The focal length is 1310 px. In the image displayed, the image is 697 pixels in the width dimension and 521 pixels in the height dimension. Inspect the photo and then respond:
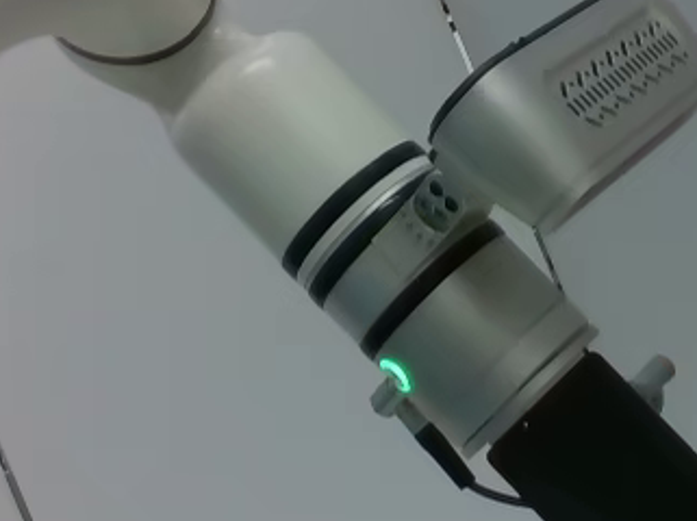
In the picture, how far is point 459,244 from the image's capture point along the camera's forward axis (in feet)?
1.315

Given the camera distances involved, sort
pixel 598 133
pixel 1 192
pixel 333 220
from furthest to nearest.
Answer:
pixel 1 192 > pixel 333 220 > pixel 598 133

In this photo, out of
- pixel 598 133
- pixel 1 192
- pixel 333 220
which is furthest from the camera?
pixel 1 192

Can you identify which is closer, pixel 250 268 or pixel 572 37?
pixel 572 37

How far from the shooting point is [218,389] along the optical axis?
0.891 m

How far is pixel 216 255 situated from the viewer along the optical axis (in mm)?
902

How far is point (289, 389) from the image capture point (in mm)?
906

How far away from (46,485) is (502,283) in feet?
1.729

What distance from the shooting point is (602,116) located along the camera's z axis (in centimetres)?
36.5

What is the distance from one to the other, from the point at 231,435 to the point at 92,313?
0.120m

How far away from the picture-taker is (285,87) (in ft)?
1.405

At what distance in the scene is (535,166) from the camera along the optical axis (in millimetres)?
359

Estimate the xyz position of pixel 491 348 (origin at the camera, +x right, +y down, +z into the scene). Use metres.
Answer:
(0.043, 0.027, 0.393)

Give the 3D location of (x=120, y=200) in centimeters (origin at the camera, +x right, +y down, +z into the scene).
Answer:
(-14.8, -3.9, 88.8)

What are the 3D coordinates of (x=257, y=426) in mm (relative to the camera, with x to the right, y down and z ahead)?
(-61, 112, 896)

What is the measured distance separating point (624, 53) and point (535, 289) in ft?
0.257

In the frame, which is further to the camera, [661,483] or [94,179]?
[94,179]

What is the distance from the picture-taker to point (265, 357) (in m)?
0.904

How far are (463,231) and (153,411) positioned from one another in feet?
1.688

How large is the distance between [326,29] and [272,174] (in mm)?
545

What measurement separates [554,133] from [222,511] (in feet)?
1.893

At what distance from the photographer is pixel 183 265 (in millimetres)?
895
